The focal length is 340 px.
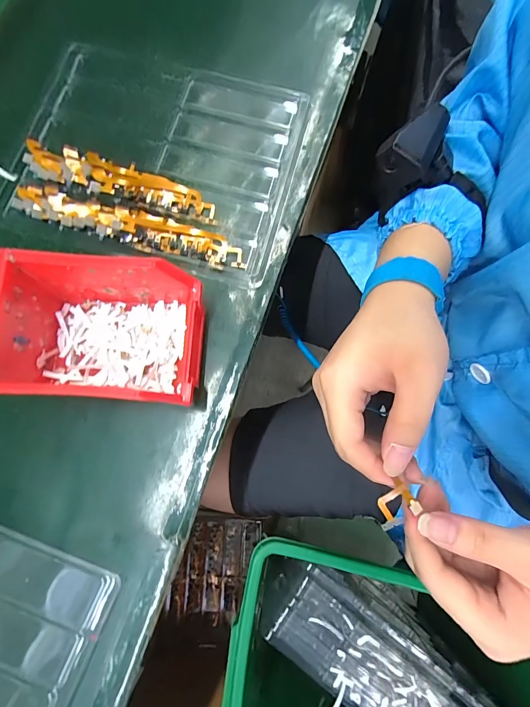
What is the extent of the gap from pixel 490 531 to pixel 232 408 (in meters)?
0.205

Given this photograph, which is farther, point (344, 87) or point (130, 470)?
point (344, 87)

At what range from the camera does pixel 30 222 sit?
35.5cm

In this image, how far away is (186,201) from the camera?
0.354m

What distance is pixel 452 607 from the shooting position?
0.550ft

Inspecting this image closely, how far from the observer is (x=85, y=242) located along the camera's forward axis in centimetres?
34.9

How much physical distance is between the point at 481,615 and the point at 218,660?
821 millimetres

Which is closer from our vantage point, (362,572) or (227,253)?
(227,253)

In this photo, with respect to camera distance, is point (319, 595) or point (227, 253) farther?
point (319, 595)

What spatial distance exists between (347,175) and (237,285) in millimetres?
1037

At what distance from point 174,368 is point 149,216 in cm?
15.3

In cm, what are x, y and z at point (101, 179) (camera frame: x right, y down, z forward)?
(-16.1, -17.1, 35.9)

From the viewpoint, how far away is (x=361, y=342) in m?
0.194

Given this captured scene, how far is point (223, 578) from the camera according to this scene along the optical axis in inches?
31.17

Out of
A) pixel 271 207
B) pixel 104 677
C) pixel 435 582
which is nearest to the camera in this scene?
pixel 435 582

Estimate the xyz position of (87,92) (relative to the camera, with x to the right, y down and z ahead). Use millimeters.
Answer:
(-185, -273, 386)

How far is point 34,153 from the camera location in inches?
14.57

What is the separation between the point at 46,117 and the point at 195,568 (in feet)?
2.832

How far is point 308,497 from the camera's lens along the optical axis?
442 mm

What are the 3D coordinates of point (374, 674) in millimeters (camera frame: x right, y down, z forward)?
(136, 397, 398)

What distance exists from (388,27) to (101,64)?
2.666 ft

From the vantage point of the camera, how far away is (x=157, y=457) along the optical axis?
297 mm

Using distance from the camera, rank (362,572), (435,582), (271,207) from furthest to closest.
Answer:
1. (362,572)
2. (271,207)
3. (435,582)
